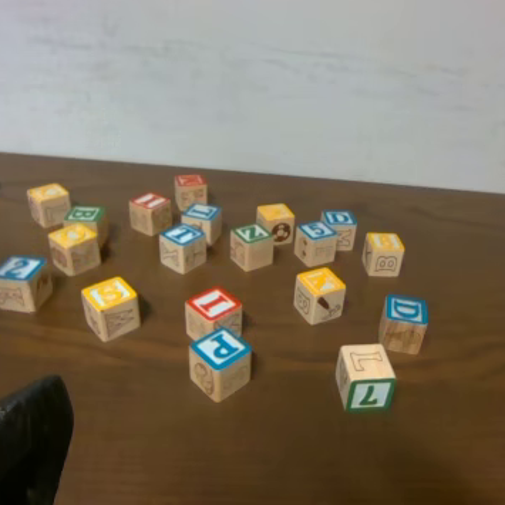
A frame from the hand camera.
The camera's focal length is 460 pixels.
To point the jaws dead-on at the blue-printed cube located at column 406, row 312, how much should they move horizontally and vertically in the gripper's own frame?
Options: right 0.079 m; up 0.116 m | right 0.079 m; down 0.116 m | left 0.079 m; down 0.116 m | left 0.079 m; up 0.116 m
right 0.079 m; down 0.116 m
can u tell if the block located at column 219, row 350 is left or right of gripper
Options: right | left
left
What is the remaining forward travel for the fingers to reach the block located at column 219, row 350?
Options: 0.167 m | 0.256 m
0.167 m
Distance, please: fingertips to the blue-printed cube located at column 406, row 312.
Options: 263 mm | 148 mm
263 mm
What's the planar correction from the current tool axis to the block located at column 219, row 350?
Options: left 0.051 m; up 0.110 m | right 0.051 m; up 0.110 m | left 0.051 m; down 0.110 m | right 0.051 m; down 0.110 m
left 0.051 m; down 0.110 m
